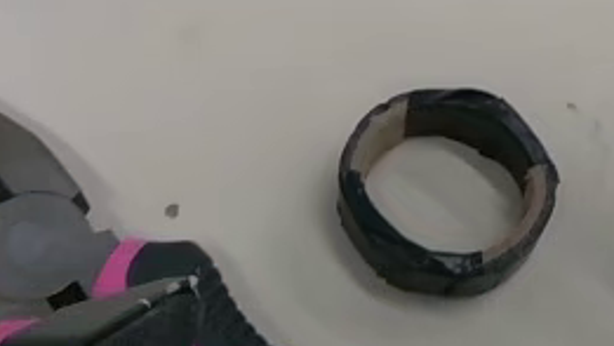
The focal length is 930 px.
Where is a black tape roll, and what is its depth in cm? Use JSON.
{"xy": [474, 118], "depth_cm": 19.1}
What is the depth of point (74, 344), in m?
0.075
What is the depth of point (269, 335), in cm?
17.9
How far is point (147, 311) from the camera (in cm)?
8.8
